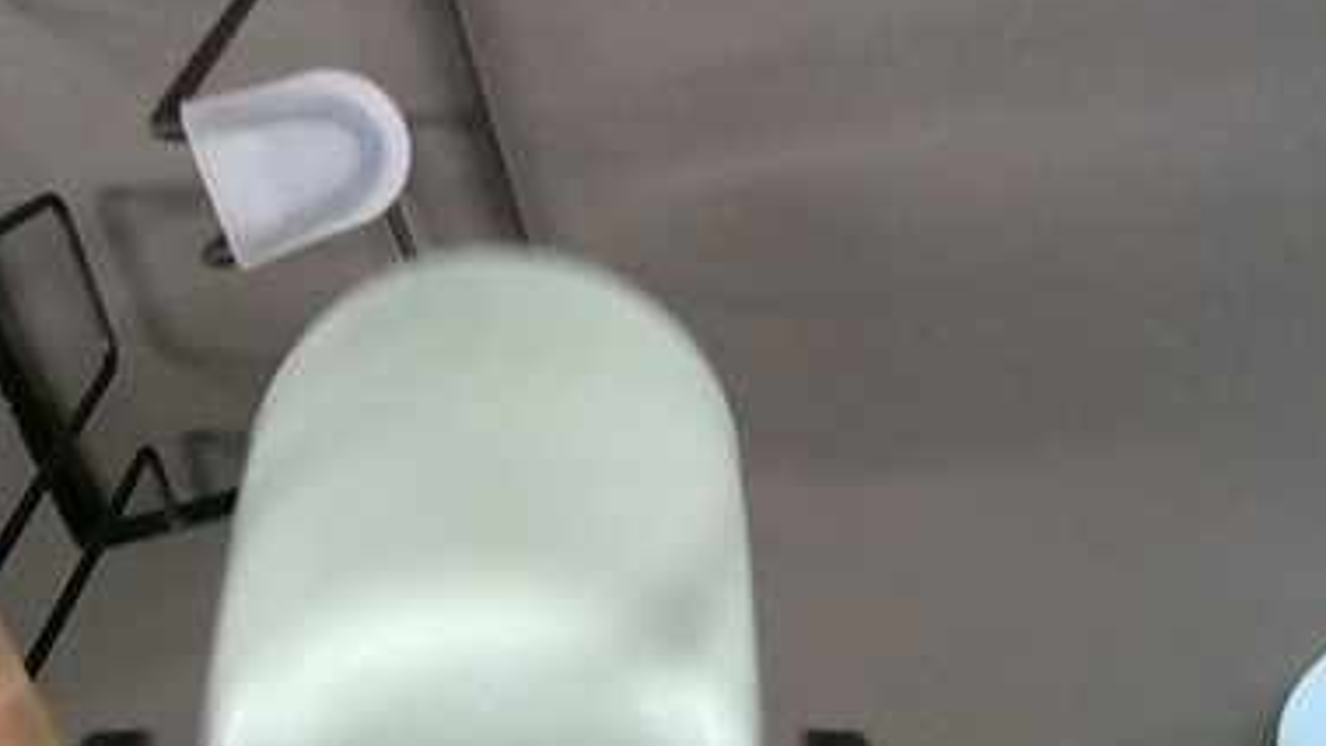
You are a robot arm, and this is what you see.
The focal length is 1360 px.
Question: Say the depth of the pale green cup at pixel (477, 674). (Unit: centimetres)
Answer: It's about 12 centimetres away.

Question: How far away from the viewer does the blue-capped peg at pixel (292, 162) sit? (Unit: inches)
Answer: Estimated at 6 inches.

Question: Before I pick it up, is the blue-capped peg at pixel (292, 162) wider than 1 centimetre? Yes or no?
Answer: yes

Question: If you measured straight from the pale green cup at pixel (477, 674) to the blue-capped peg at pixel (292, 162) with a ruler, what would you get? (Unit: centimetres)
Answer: The distance is about 7 centimetres.

